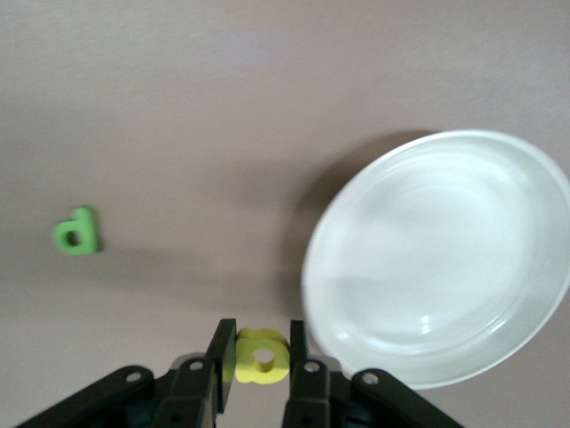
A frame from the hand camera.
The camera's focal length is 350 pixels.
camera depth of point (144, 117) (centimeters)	21.1
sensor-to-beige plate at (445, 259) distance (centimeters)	25.7
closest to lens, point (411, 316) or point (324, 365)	point (324, 365)
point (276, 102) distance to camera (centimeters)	21.6
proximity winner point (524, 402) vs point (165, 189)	point (165, 189)
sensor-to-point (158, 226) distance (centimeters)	23.4
